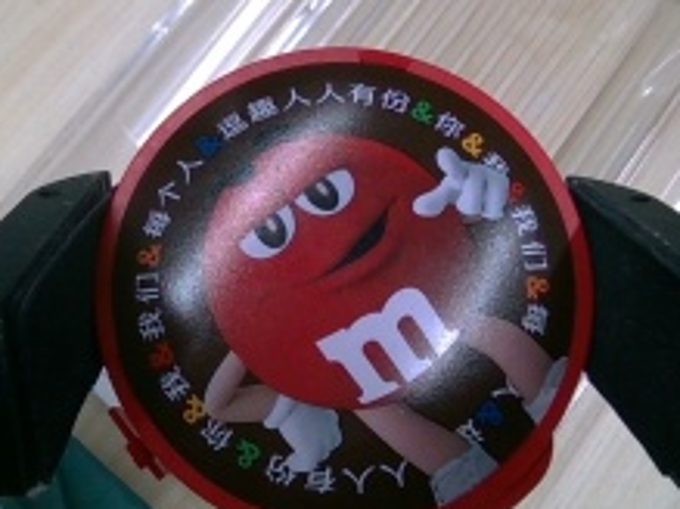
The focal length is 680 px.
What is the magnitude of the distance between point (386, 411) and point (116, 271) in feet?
0.120

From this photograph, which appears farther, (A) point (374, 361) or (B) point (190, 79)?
(B) point (190, 79)

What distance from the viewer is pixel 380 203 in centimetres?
8.0

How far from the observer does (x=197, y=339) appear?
79 millimetres

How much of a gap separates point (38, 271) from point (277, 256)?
0.027m

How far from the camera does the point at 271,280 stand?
0.079 meters

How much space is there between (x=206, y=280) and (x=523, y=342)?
0.123 feet

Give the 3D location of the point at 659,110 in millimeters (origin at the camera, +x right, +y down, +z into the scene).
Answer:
(129, -59, 280)

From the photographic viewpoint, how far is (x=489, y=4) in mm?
286

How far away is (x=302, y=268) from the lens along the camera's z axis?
7.9 centimetres

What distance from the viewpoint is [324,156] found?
0.080m

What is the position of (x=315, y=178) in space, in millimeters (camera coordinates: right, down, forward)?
(-3, -9, 80)

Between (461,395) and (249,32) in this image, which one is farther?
(249,32)

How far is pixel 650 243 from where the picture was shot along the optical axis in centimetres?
8.3

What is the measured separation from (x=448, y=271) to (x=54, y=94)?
0.807ft

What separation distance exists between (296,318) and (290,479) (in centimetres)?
1.8

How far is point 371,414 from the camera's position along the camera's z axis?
0.078m

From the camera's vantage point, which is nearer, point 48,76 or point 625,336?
point 625,336

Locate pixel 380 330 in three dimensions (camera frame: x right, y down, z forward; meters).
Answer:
(0.004, 0.009, 0.079)

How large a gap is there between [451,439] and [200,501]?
196 mm

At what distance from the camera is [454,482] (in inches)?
3.04
